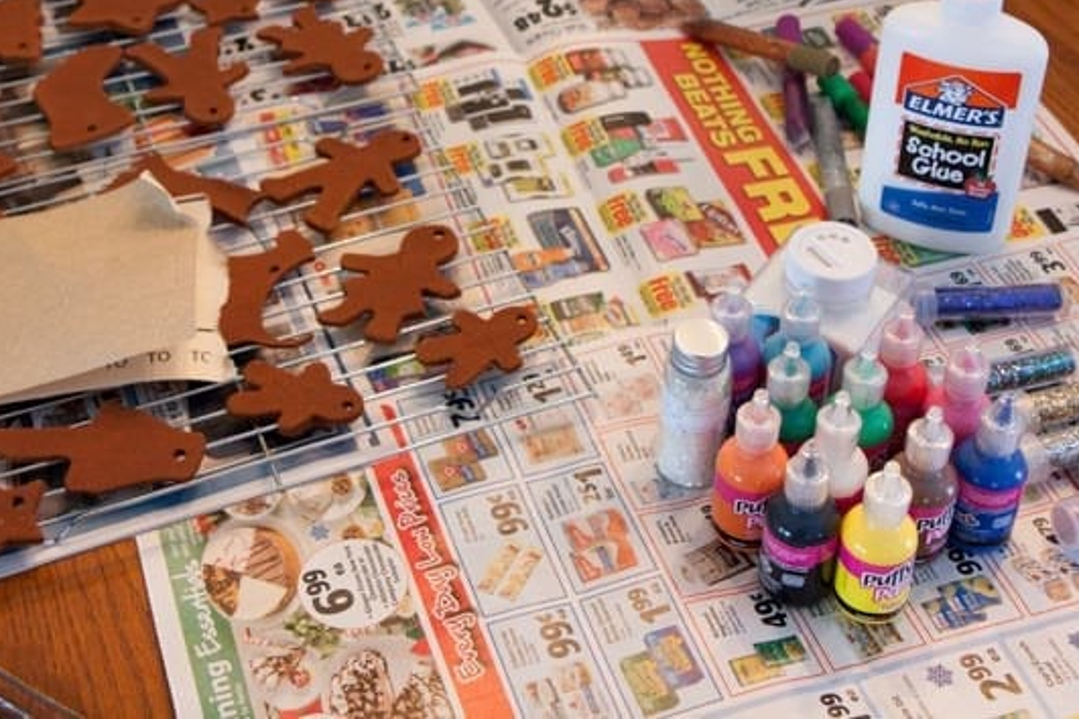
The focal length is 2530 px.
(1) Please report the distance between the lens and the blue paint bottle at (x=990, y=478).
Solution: 3.6ft.
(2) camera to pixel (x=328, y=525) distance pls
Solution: 3.8ft.
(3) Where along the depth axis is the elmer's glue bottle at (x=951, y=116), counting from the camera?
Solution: 4.1ft.
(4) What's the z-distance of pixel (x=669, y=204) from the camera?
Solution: 4.4ft.
